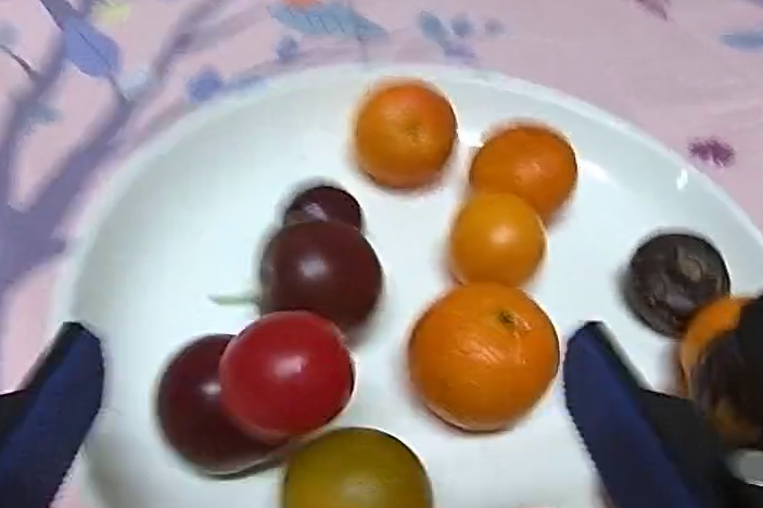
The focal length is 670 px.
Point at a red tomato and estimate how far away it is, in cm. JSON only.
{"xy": [283, 366], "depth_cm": 14.5}
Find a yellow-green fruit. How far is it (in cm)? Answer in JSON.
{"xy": [355, 494], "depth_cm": 14.1}
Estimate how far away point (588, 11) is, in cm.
43.0
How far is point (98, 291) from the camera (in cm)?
19.5
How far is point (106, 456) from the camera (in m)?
0.155
